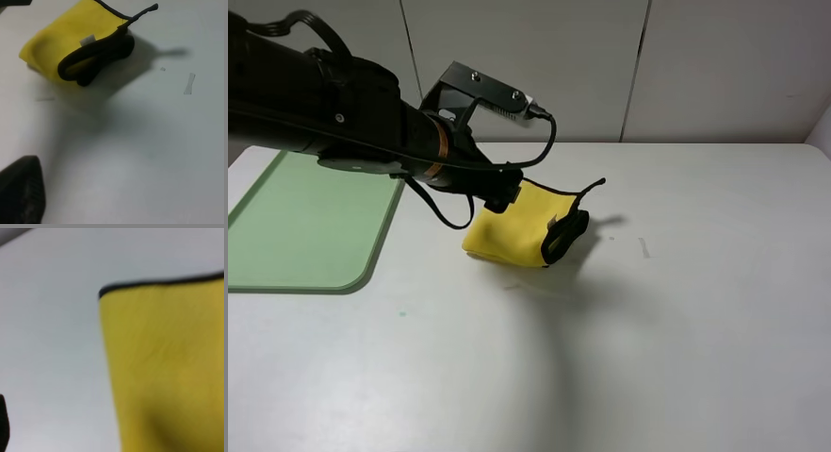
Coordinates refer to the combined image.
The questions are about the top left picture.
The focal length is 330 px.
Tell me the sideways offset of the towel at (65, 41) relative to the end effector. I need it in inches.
Left by 4.7in

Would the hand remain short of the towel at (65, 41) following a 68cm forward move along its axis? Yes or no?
No

